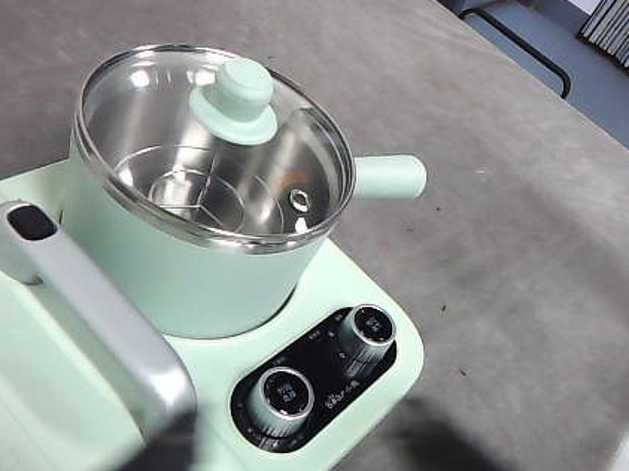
Input: What forward advance puts the fingertips level with the green knob at column 231, row 108? Give it in cm. No need to be exact. Don't use digits.
Output: twenty-five centimetres
Input: What forward advance puts the fingertips level with the lid at column 206, row 142? Give it in cm. No need to be exact. Don't use digits.
Output: twenty-seven centimetres
Input: Please give the horizontal and the vertical move that line up the jaws with the green knob at column 231, row 108. Give it in cm. No need to be exact. Don't use digits.
Output: four centimetres left, then two centimetres up
